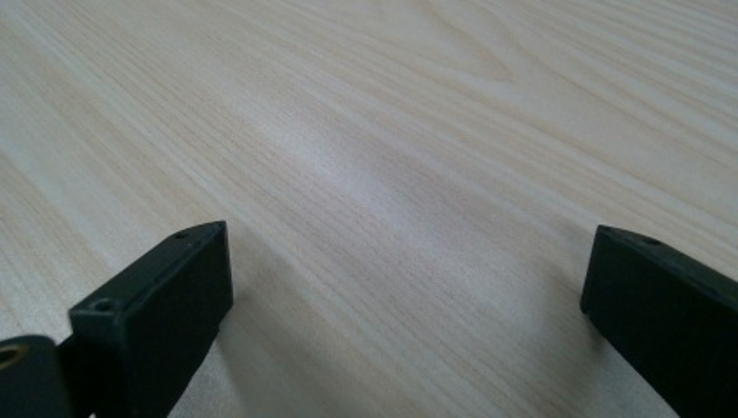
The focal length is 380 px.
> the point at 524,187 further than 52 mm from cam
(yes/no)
yes
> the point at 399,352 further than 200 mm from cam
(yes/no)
no
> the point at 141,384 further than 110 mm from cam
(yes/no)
no
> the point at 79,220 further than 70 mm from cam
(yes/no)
yes
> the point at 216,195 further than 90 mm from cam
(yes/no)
yes
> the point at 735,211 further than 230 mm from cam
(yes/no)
no
